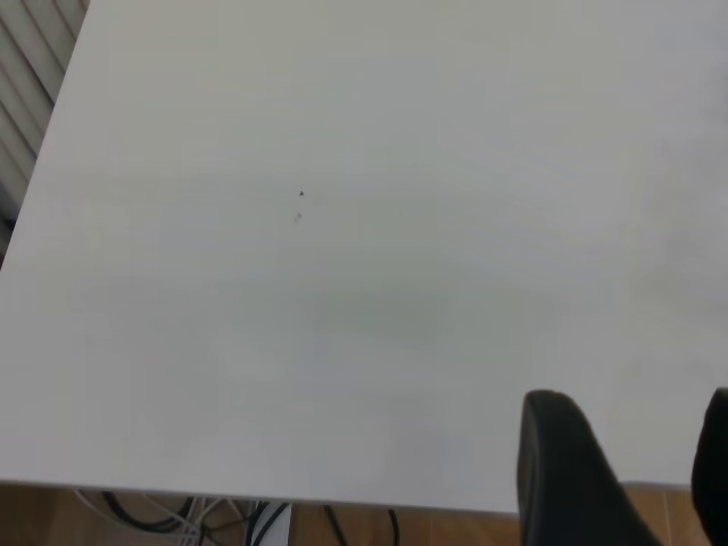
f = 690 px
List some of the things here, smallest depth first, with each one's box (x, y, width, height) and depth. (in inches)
white radiator: [0, 0, 89, 221], 29.9 in
black cable: [102, 491, 91, 42], 46.3 in

